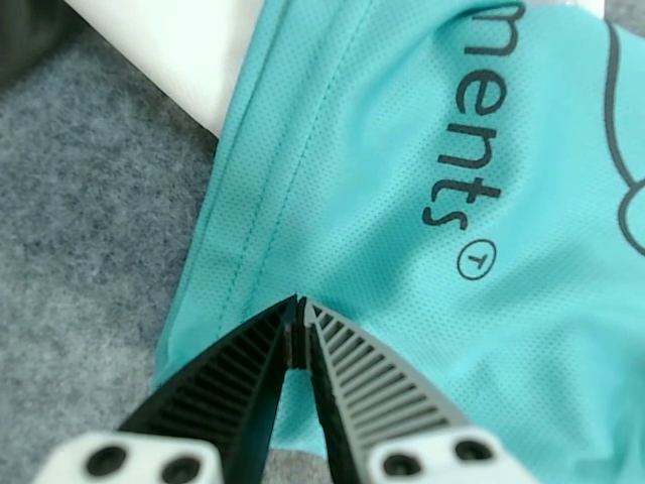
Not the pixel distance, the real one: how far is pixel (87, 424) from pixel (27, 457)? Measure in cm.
~2.0 centimetres

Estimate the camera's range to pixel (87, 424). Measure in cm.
~13.3 centimetres

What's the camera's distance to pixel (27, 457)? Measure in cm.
~13.2 centimetres

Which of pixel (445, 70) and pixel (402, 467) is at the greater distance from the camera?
Pixel (445, 70)

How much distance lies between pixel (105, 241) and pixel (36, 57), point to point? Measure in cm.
~5.3 centimetres

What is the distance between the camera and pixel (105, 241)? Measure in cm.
~13.1 centimetres

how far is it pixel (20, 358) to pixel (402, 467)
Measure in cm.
~11.4 centimetres

